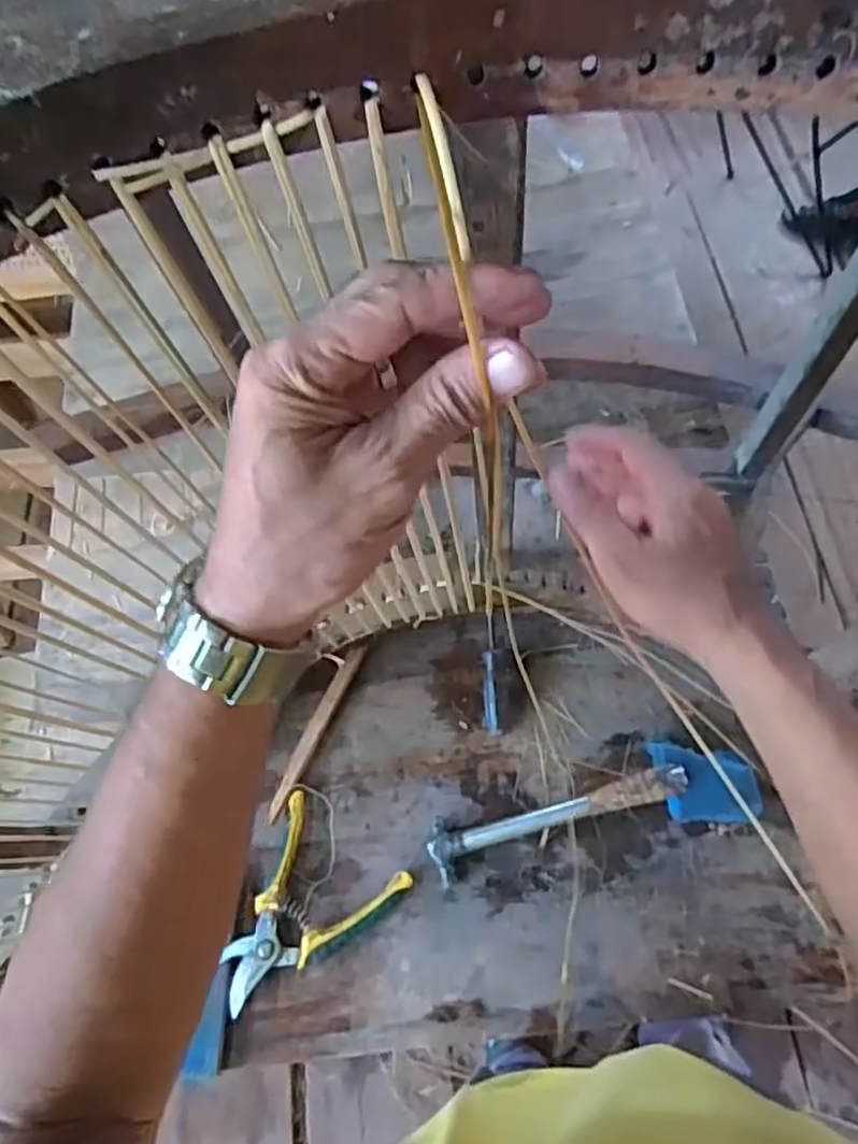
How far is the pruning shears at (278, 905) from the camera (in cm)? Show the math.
Edge pixels: (302, 788), (232, 1020)
Real size parallel to the image plane ≈ 22.0 cm
Size in pixels = √((302 − 232)² + (1020 − 788)²) = 242 px
Focal length ≈ 720 px
Distance = focal length × real size ÷ size in pixels = 720 × 22.0 ÷ 242 = 65.5 cm
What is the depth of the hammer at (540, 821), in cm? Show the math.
Edge pixels: (435, 866), (681, 767)
Real size parallel to the image plane ≈ 23.5 cm
Size in pixels = √((681 − 435)² + (866 − 767)²) = 265 px
Distance = focal length × real size ÷ size in pixels = 720 × 23.5 ÷ 265 = 63.8 cm
